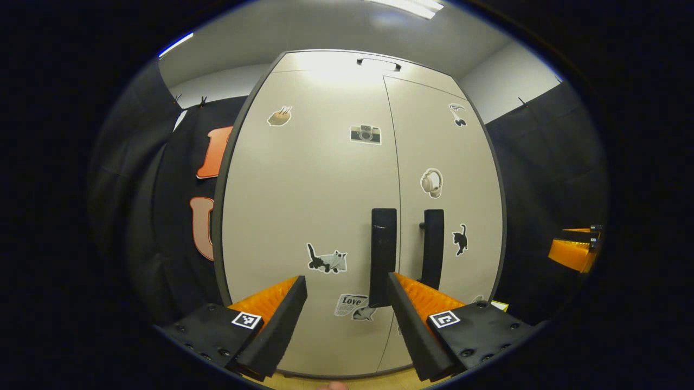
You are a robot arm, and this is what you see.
[request] I'm wondering how far the spot at pixel (x=268, y=212) is from the shoe cabinet @ (x=304, y=178). (in centimeters) Digits only.
[reply] 7.0
[request] How far is the spot at pixel (x=357, y=266) away from the spot at pixel (x=367, y=143)? (in centimeters) Digits only.
[reply] 19.5
[request] So how far away from us is the spot at pixel (x=297, y=143) in this picture? (in centimeters) Digits only.
[reply] 23.3
[request] Would the shoe cabinet @ (x=304, y=178) be more than 10 centimetres from the camera in this shot?
[reply] yes
[request] Report the point-to-point distance between the spot at pixel (x=346, y=319) and the spot at pixel (x=280, y=107). (in centimeters) Digits only.
[reply] 39.1
[request] dist the spot at pixel (x=262, y=258) to the spot at pixel (x=297, y=143)? (in centimeters) Digits only.
[reply] 18.5
[request] 10 centimetres — is the spot at pixel (x=262, y=258) closer than that to the camera?
[reply] no
[request] the spot at pixel (x=268, y=212) or the spot at pixel (x=280, y=107) nearer to camera
[reply] spot at pixel (x=268, y=212)
